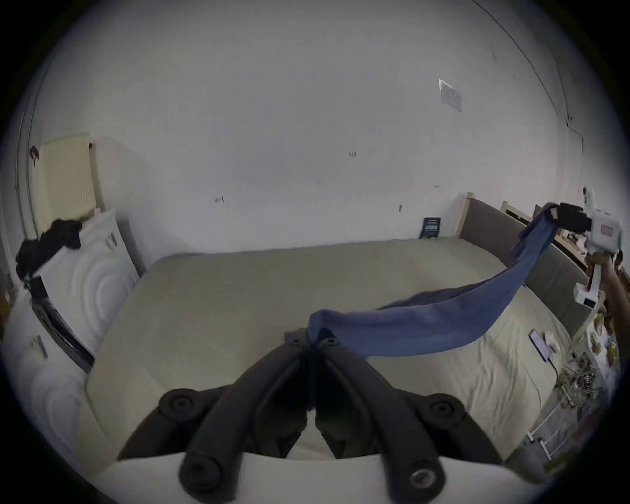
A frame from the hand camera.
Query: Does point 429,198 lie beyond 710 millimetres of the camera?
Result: Yes
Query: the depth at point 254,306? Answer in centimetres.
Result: 57.2 centimetres
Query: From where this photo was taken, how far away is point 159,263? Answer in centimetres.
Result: 74.1 centimetres
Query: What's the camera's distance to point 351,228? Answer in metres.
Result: 1.002 metres
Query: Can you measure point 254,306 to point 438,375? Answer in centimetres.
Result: 58.9 centimetres
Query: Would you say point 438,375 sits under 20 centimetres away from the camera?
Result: No
